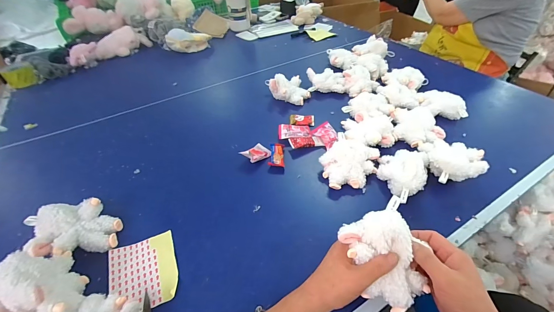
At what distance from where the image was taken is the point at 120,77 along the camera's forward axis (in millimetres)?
1005

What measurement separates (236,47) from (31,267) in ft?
3.251

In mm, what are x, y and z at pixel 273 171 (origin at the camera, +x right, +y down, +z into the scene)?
(-7, 33, 579)

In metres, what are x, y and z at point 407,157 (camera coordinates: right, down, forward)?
(0.253, 0.003, 0.512)

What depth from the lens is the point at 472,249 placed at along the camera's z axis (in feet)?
2.469

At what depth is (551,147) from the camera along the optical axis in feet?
1.939

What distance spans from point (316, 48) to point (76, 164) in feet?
2.974

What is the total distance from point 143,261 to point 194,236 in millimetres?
89

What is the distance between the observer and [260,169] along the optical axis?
0.582 meters

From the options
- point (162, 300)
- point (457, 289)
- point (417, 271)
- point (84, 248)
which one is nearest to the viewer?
point (457, 289)

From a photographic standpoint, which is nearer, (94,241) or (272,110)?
(94,241)

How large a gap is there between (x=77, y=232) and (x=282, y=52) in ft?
3.015

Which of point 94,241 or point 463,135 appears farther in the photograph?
point 463,135

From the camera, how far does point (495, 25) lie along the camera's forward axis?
966mm

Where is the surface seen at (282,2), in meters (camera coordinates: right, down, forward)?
(0.027, -0.770, 1.320)

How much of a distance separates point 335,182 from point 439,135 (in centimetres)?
28.6

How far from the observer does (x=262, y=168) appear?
58.4cm

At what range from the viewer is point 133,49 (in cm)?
105.9

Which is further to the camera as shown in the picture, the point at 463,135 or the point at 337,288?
the point at 463,135

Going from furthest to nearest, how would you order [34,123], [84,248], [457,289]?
[34,123]
[84,248]
[457,289]

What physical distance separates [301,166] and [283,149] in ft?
0.205

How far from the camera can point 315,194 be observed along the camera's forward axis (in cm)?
52.7

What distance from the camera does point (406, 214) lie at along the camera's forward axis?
485 millimetres
